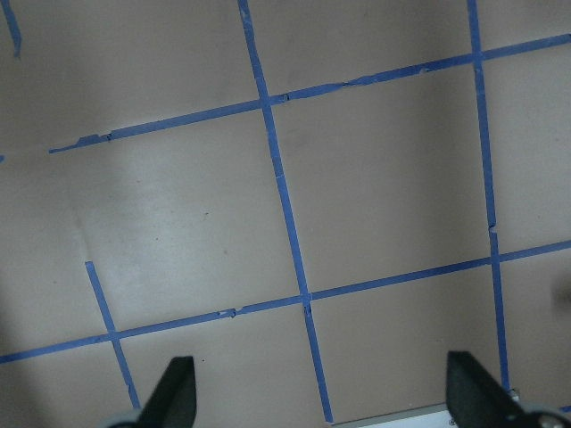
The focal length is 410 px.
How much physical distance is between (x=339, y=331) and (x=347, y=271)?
8.2 centimetres

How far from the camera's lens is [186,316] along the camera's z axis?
0.523m

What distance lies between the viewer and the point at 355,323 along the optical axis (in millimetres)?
531

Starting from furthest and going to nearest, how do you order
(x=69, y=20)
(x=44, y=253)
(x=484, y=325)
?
(x=484, y=325) > (x=44, y=253) > (x=69, y=20)

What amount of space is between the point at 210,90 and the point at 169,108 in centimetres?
4.9

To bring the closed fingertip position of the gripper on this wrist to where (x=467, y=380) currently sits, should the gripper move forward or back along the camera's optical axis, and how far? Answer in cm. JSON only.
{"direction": "back", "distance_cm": 3.3}

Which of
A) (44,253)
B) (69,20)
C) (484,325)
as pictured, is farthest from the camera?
(484,325)

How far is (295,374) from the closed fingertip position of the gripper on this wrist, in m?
0.415

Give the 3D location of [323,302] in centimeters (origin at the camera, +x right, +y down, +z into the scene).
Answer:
(4.5, 11.2, 52.3)

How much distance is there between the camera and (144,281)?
51.0 cm

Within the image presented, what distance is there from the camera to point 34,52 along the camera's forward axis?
44.5 centimetres

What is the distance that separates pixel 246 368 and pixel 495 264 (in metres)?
0.343

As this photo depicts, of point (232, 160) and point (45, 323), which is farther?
point (45, 323)

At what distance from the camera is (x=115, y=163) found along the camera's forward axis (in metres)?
0.475

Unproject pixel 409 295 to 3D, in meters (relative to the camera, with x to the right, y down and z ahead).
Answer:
(0.153, 0.103, 0.523)

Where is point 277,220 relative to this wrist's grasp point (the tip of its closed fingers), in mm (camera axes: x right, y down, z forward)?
(-24, -50, 336)

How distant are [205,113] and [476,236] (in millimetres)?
354

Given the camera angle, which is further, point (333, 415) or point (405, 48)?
point (333, 415)

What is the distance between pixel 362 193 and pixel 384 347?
0.682 ft

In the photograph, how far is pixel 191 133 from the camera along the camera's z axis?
1.540 ft

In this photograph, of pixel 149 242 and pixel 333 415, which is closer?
pixel 149 242

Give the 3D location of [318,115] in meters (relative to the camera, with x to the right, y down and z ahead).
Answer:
(0.035, -0.111, 0.468)

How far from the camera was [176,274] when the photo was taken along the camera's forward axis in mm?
509

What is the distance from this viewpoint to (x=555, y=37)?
17.86 inches

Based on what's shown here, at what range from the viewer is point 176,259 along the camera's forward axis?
504 millimetres

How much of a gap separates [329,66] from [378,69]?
54mm

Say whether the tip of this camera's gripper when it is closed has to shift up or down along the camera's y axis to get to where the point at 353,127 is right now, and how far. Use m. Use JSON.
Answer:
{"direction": "up", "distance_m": 0.157}
